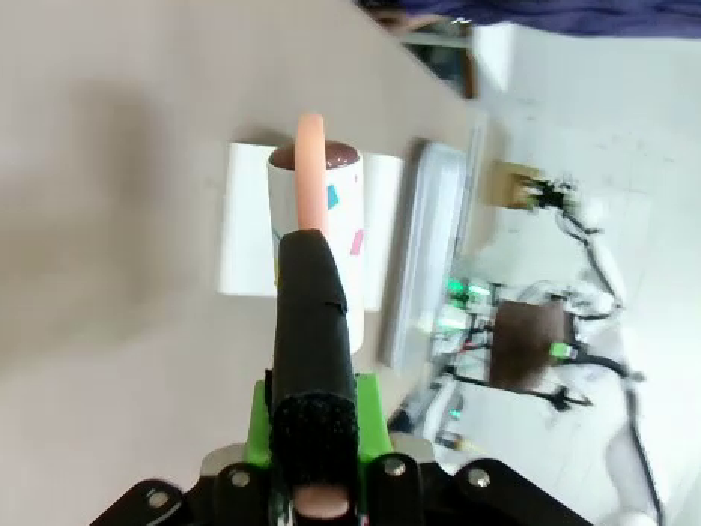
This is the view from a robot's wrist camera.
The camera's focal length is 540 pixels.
Depth reading at the point at (458, 69)?
A) 379 cm
B) 267 cm
C) 189 cm
-> A) 379 cm
Which one is closer to the lens, the point at (411, 403) or the point at (542, 39), in this image?
A) the point at (411, 403)
B) the point at (542, 39)
-> A) the point at (411, 403)
The point at (163, 108) and the point at (542, 95): distance?
A) 839 cm
B) 419 cm
-> B) 419 cm
Please report how much more distance separates the camera from the point at (635, 96) than from the point at (163, 108).
A) 983 cm
B) 686 cm
C) 334 cm
D) 479 cm
-> C) 334 cm
At what distance from the camera does the point at (388, 472) appear?
A) 22 cm
B) 5 cm
C) 44 cm
D) 11 cm
-> D) 11 cm
How far off is the point at (542, 95) from whoever took this picture?
A) 394 cm
B) 221 cm
C) 1252 cm
D) 703 cm
-> A) 394 cm
